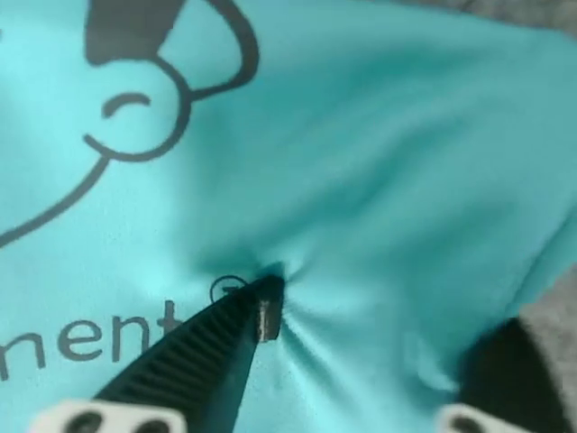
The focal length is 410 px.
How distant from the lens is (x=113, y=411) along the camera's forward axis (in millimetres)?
72

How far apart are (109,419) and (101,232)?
0.05 m

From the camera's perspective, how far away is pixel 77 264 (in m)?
0.11

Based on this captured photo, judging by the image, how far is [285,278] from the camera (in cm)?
11.8

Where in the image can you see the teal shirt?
(361, 180)

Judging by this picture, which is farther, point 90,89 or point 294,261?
point 294,261

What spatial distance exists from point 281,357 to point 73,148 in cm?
8.2

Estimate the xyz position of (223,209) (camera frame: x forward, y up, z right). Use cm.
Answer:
(10.9, 0.2, -2.0)

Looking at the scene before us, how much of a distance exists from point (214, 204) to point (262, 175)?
1.5 centimetres

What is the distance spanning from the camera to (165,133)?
99 millimetres

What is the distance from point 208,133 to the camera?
100 mm

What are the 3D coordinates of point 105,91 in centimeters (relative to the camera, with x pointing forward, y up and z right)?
(9.5, 2.9, -4.5)

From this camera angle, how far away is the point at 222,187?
0.11m

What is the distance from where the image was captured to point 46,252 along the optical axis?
0.11 m

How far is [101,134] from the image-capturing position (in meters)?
0.10

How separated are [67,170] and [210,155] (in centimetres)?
3.6

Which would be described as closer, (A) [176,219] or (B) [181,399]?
(B) [181,399]

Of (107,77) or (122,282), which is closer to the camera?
(107,77)
